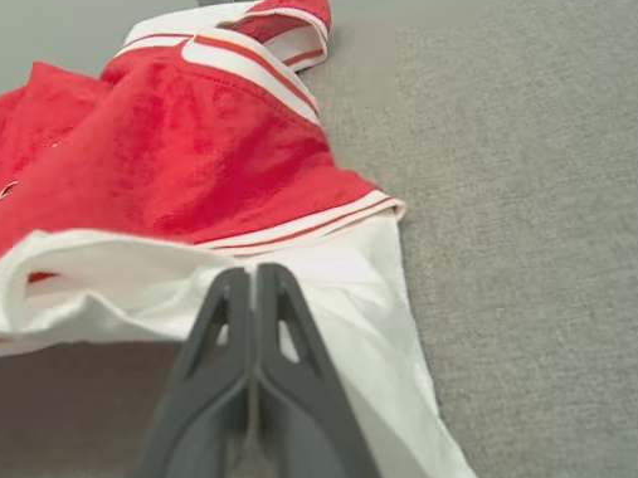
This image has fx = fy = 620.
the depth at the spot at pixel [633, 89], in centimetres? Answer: 25.9 cm.
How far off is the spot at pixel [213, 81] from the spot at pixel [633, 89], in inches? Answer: 6.4 in.
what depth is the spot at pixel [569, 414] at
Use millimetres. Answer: 171 mm.
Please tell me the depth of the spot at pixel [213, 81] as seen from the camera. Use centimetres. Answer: 23.8 cm.
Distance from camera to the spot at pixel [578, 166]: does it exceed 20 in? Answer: No.
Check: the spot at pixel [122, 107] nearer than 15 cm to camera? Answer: No.
